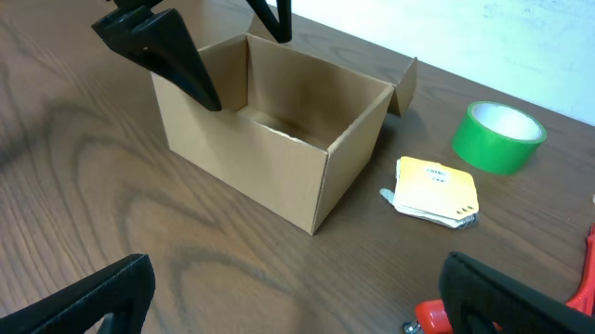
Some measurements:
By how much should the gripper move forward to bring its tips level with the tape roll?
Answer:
25.0 centimetres
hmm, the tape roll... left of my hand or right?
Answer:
right
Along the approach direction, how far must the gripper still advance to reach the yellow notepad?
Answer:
19.0 centimetres
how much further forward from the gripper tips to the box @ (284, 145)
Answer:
14.9 centimetres
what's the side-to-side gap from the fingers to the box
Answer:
left by 0.9 centimetres
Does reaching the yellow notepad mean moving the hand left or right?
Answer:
right
